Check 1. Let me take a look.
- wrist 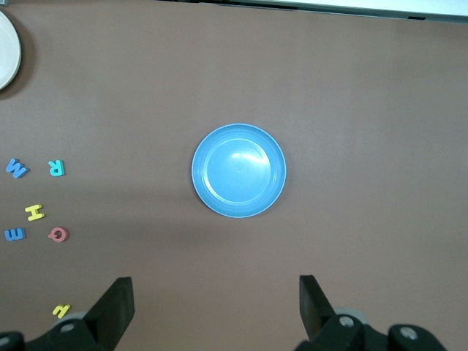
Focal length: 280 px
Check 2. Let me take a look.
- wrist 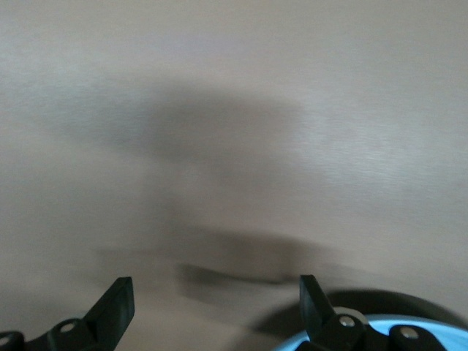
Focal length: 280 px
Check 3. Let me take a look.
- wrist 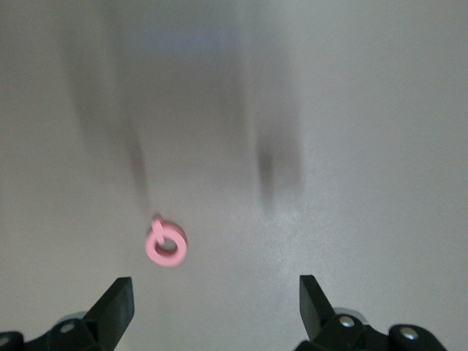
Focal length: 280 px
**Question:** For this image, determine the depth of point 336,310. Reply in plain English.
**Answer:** Point 336,310 lies at roughly 23.8 centimetres from the camera.

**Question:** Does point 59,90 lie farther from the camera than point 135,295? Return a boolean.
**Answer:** False

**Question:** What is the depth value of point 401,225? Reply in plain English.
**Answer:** Along the camera's viewing axis, point 401,225 is 21.9 centimetres out.

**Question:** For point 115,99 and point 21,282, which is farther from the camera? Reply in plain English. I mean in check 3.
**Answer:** Of point 115,99 and point 21,282, the more remote from the camera is point 21,282.

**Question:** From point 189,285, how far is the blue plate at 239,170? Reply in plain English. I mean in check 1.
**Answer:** A string stretched from point 189,285 to the blue plate at 239,170 would measure 27.8 centimetres.

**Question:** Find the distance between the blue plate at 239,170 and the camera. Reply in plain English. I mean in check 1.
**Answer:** The blue plate at 239,170 sits 61.0 centimetres from the camera.

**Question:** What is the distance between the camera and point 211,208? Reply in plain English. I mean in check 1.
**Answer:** Relative to the camera, point 211,208 sits at a depth of 59.9 centimetres.

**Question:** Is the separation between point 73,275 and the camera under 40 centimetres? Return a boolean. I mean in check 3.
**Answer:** True

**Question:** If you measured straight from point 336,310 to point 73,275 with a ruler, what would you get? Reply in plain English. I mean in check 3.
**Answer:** As the crow flies, point 336,310 to point 73,275 is 22.5 centimetres.

